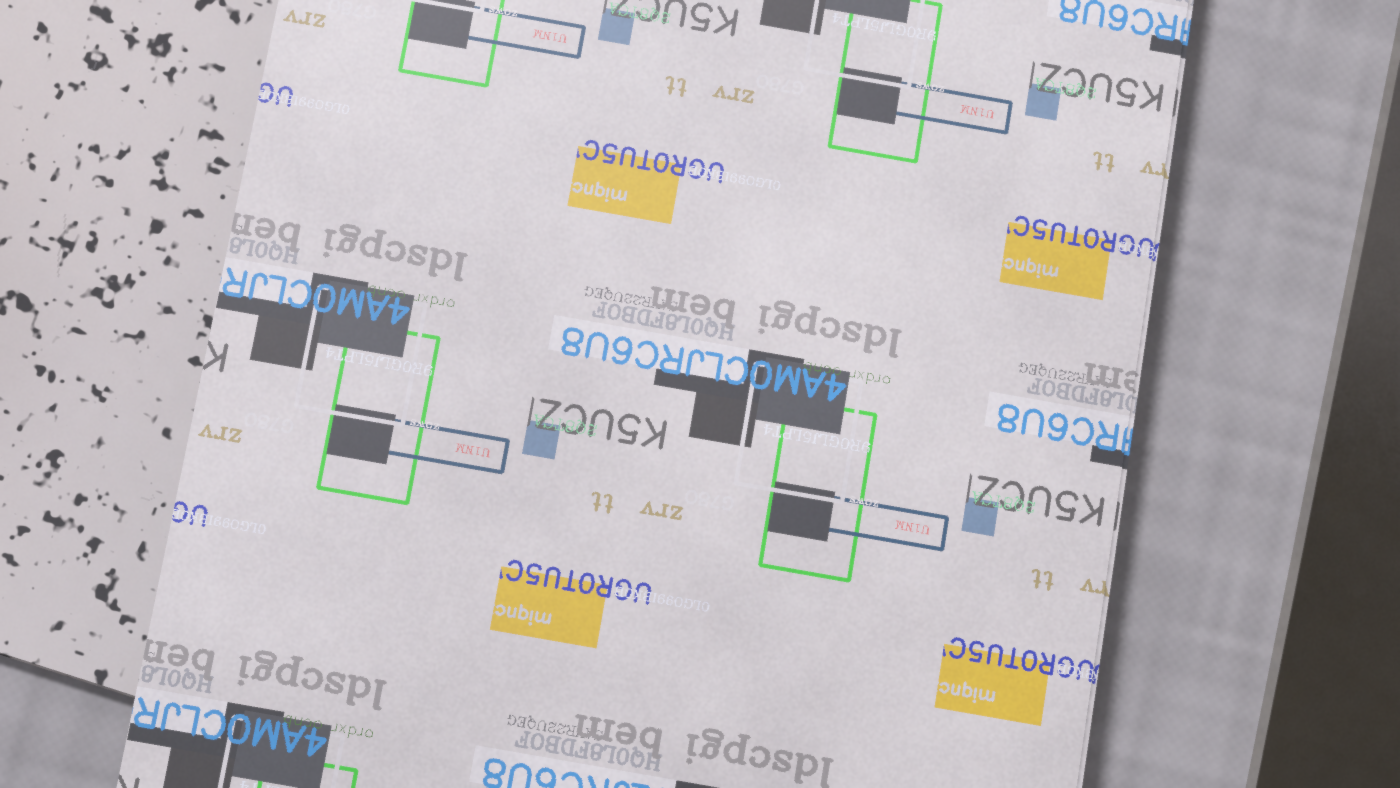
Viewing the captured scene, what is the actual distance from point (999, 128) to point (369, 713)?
0.145 metres

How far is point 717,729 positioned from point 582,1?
4.97 inches

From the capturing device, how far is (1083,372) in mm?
684

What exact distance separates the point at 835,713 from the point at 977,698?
23 mm

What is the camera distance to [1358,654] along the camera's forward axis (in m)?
1.515

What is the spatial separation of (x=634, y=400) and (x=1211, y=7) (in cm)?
13.0

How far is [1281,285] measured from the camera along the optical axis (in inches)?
28.00

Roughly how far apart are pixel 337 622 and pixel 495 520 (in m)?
0.031

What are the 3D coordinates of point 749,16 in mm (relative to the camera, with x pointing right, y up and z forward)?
(8, 64, 697)

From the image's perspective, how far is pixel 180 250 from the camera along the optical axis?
0.699 m

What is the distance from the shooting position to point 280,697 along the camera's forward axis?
0.662m

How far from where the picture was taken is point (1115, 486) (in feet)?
2.229

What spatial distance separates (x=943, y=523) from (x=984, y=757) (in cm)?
3.9

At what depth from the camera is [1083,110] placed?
69.6 cm

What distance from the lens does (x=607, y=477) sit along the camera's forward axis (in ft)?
2.214

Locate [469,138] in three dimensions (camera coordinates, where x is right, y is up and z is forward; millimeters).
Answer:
(-38, 43, 689)

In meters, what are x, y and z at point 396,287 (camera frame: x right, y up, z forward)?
(-0.050, 0.018, 0.681)

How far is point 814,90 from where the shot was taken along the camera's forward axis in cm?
69.4
